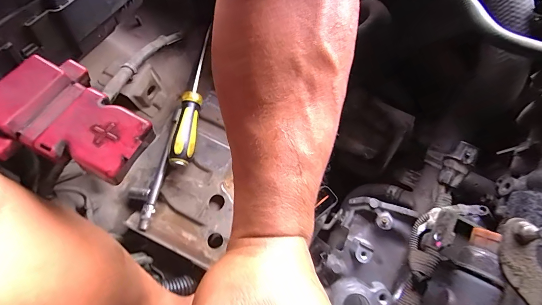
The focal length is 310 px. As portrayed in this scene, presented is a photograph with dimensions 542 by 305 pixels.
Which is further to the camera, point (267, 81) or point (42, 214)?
point (42, 214)

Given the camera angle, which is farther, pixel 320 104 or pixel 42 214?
pixel 42 214

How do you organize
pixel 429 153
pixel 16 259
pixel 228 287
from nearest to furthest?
pixel 228 287, pixel 16 259, pixel 429 153

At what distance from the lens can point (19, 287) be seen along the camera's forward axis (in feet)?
0.610

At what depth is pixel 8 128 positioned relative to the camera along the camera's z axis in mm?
195

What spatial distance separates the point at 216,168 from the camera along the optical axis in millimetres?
424

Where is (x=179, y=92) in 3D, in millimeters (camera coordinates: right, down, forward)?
(-135, -88, 450)

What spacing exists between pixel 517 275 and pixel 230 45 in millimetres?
219

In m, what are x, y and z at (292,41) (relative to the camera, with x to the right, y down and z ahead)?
(0.012, -0.064, 0.174)

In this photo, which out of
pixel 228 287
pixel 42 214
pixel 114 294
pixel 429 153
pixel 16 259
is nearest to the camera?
pixel 228 287

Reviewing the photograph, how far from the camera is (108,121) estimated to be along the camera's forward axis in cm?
21.0

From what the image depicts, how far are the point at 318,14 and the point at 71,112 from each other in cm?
17.4

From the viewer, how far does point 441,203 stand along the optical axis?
11.96 inches

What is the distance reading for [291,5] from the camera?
0.172 m

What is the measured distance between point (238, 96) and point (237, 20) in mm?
46

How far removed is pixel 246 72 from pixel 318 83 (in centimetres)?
4.5

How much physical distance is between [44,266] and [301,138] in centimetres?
18.3

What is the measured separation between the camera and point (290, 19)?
0.567 ft

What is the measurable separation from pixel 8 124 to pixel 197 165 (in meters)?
0.243

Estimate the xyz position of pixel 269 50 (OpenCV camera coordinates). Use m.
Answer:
(-0.001, -0.059, 0.175)

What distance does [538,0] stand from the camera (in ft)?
0.880

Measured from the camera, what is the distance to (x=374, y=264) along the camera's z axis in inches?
12.93

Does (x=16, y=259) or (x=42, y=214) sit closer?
(x=16, y=259)
